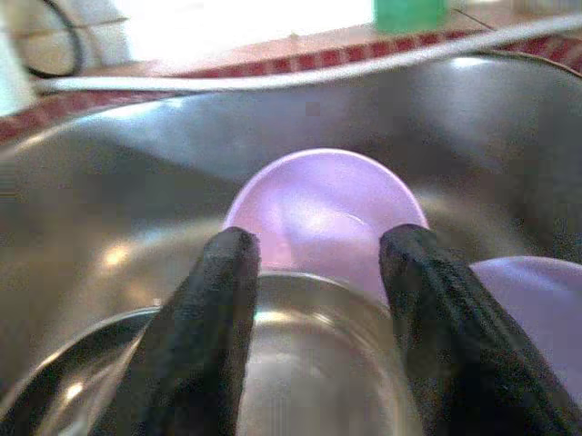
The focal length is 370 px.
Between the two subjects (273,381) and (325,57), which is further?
(325,57)

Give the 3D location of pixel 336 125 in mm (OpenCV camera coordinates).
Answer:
(36, -72, 299)

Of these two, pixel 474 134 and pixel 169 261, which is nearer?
pixel 474 134

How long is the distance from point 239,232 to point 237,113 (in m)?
0.221

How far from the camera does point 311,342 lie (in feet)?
0.669

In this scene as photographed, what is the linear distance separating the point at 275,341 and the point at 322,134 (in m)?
0.172

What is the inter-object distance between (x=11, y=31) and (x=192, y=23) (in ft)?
0.489

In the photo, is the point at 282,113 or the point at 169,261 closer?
the point at 282,113

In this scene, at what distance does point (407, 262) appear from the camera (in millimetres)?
81

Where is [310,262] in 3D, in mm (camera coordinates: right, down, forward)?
(13, 36, 268)

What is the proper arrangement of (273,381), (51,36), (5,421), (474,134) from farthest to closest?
(51,36) → (474,134) → (5,421) → (273,381)

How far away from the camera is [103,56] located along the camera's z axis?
0.353 m

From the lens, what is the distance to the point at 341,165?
0.827ft

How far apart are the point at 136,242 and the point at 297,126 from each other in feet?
0.591

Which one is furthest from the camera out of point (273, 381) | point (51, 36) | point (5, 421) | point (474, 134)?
point (51, 36)

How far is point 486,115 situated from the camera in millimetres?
279

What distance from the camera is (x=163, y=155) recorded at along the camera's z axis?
0.311 meters

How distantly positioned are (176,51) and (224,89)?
0.366 ft

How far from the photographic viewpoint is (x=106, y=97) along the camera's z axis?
0.296 meters

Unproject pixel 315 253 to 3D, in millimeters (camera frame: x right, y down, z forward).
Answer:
(17, 30, 269)

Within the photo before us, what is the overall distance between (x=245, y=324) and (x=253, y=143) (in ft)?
0.811

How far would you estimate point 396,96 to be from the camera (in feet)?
0.936

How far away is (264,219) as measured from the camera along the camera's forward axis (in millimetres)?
261
